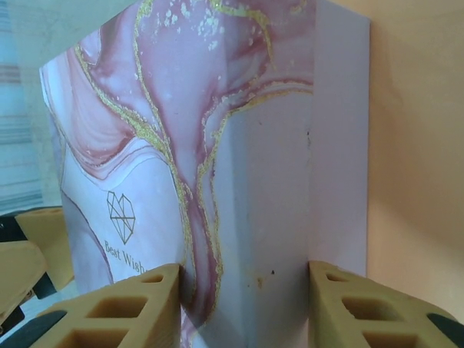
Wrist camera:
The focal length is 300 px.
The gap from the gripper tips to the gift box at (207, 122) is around 2.1 inches.
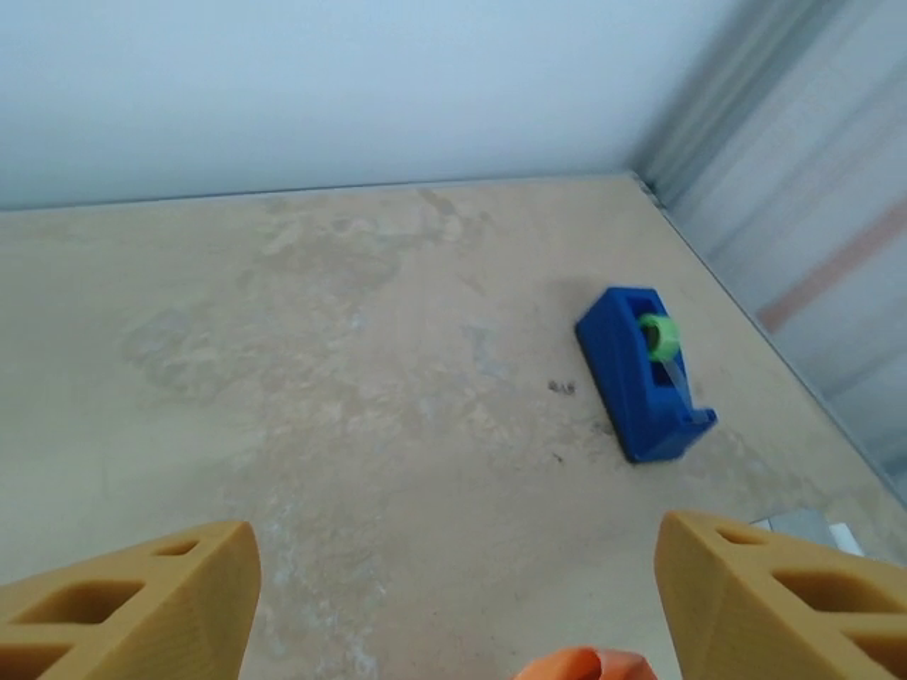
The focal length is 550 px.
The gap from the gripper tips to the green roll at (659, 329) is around 17.1 inches.
